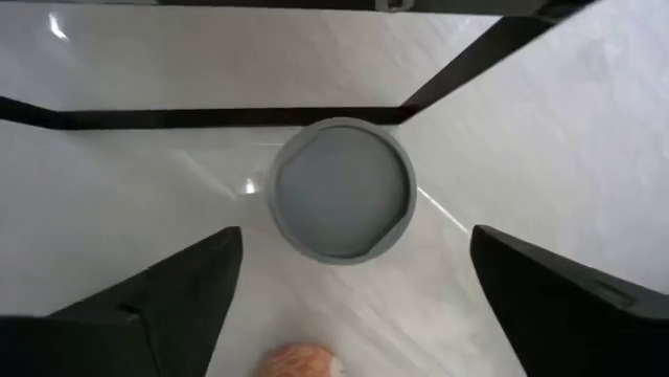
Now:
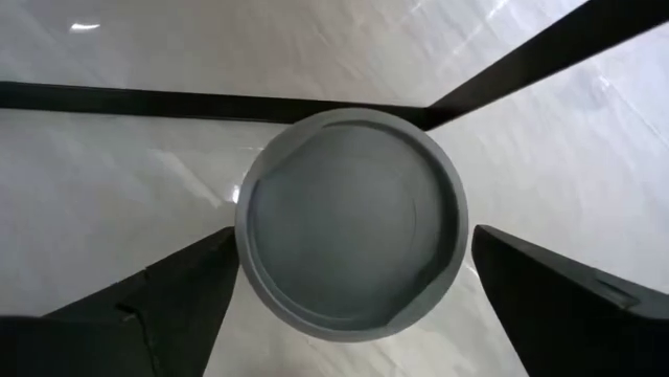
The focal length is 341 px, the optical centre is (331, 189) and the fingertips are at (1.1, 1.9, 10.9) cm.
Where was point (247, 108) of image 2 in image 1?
[253, 117]
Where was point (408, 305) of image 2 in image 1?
[378, 242]
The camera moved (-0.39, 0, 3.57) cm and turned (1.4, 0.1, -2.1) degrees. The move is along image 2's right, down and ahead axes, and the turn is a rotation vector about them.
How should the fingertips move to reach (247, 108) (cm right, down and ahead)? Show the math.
Match in image 1: (253, 117)
Lens distortion: small
Without the rotation = (253, 117) rotated by (-1.4, -0.1, 2.1) degrees = (255, 123)
Disparity in y = 123 - 108 = 15 px
Pixels from centre = 123 - 189 = -66 px
Depth = (focal length * move down - pixels from centre * move ahead) / disparity = (341 * 0 - (-66) * 3.57) / 15 = (0 - (-235.62)) / 15 = 235.62 / 15 = 15.7 cm
Right of the camera = (x - centre x) * depth / focal length = (247 - 331) * 15.7 / 341 = -3.9 cm
Down from the camera = (y - centre y) * depth / focal length = (108 - 189) * 15.7 / 341 = -3.7 cm
From the fingertips = (right, down, depth) - fingertips = (-3.9, -3.7, 15.7) - (1.1, 1.9, 10.9) = (-5.0, -5.6, 4.8) cm
Between the fingers? no
